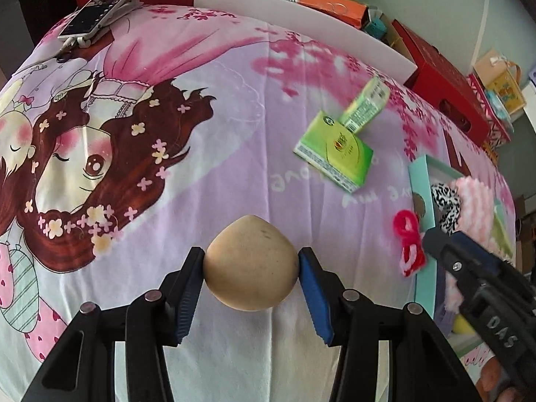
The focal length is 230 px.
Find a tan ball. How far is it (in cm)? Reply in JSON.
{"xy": [251, 266], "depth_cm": 10.6}
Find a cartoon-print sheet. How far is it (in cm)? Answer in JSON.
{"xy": [113, 156], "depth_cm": 15.6}
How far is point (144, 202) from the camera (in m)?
0.150
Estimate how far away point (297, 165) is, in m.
0.185
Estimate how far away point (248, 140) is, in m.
0.183
